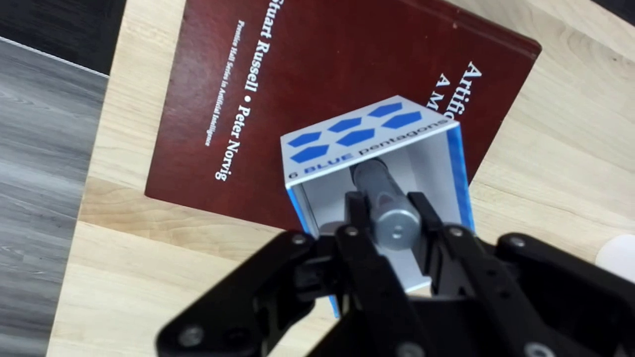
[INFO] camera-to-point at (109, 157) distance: 11.3 in
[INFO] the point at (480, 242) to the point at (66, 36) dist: 48.4 in
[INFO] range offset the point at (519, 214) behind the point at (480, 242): 9.1 in
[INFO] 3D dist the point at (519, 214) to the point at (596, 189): 3.2 in
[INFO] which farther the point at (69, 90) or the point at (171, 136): the point at (69, 90)
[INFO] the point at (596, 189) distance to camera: 14.3 in
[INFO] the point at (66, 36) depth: 39.5 in
